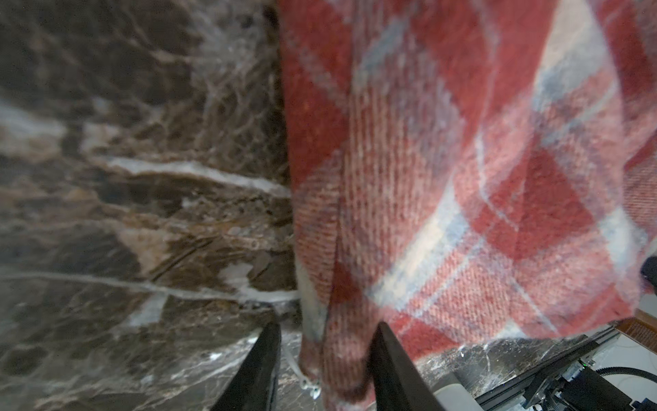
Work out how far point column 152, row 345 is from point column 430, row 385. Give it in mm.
Approx. 212 mm.
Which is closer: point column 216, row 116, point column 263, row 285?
Point column 216, row 116.
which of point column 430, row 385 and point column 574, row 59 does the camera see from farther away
Point column 430, row 385.
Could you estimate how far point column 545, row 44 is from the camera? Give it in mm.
Approx. 68 mm.
